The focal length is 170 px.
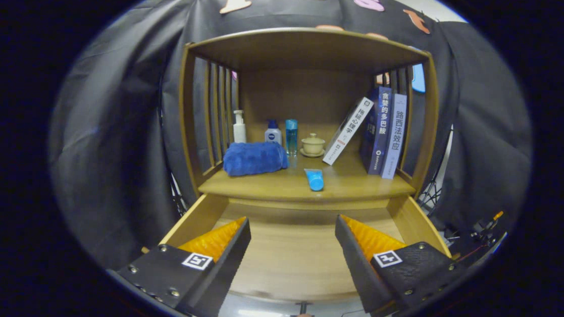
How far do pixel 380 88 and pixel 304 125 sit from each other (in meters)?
0.339

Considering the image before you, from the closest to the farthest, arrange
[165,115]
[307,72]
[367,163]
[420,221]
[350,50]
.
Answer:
[420,221], [350,50], [367,163], [307,72], [165,115]

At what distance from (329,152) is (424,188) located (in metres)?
0.849

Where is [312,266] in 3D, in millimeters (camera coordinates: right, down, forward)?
(58, 258, 269)

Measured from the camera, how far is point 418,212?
0.252 meters

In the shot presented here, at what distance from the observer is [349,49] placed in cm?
28.5

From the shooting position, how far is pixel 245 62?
0.436 meters

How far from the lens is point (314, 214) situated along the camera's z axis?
436mm

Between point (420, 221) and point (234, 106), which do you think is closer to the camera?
point (420, 221)

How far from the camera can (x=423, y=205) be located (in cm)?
82.0

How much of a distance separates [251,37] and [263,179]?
0.383 metres

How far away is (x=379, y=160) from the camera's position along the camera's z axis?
39.1 cm

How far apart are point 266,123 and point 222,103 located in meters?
0.215

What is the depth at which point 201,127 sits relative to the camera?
66.6 cm

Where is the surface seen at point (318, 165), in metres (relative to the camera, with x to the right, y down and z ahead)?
(0.112, 0.024, 0.496)

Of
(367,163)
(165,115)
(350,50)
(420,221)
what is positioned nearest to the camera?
(420,221)

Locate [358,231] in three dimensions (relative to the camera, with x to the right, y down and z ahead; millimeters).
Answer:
(60, 68, 110)

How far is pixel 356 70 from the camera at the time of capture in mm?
478

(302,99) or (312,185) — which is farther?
(302,99)

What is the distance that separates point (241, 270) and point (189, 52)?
0.547 m

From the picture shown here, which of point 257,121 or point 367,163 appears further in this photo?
point 257,121

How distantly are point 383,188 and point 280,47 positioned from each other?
46.4 centimetres

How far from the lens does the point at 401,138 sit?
329mm
